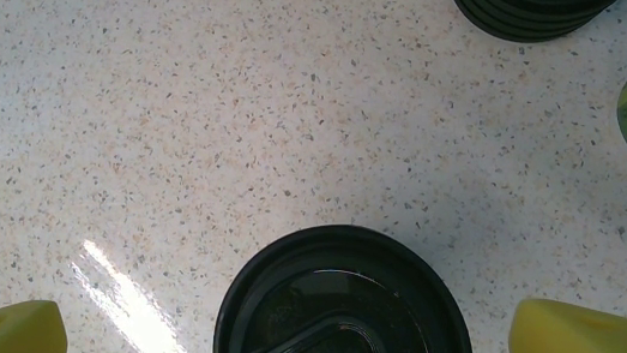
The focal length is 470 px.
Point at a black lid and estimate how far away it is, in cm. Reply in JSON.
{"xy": [342, 335], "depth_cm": 15.3}
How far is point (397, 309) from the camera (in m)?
0.152
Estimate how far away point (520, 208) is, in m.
0.259
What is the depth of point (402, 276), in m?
0.155
